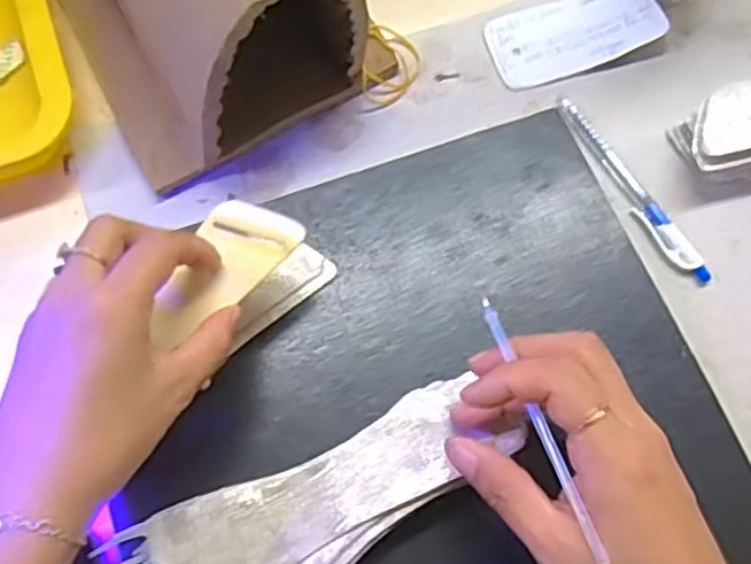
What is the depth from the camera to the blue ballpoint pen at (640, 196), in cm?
43.3
